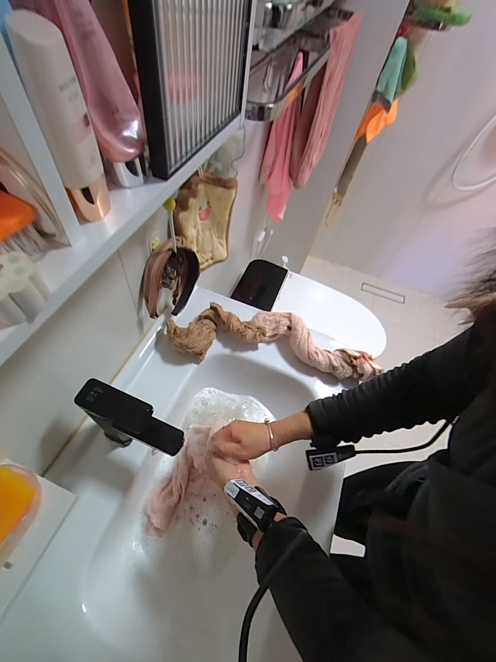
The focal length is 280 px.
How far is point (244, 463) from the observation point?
433mm

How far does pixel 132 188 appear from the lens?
26.9 centimetres

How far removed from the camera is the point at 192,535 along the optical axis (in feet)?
1.596

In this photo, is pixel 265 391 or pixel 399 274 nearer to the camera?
pixel 265 391

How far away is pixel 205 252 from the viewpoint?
652 mm

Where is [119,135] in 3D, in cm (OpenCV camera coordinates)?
(-11.3, -16.4, 24.0)

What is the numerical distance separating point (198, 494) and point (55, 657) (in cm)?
28.4

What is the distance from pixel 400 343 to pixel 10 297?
207.9cm

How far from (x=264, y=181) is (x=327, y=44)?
389mm

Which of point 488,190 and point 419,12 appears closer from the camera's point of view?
point 419,12

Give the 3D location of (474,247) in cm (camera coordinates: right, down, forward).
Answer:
(134.3, -47.8, 187.5)

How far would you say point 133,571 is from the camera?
423mm

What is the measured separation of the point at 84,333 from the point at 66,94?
390 mm

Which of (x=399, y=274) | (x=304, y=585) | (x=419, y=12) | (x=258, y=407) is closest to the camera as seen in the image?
(x=304, y=585)

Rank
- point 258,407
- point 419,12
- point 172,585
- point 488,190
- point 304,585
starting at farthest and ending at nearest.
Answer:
point 488,190, point 419,12, point 258,407, point 172,585, point 304,585

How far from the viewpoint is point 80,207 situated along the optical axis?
0.223 meters

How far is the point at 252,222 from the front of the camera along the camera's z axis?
1415mm

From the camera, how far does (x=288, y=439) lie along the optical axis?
1.425ft

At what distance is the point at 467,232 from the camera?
1834 millimetres

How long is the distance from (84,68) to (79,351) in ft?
1.320

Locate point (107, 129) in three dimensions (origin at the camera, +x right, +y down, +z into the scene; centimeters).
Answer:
(-11.6, -16.1, 22.8)

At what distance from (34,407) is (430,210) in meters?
2.113

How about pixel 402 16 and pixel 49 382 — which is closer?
pixel 49 382
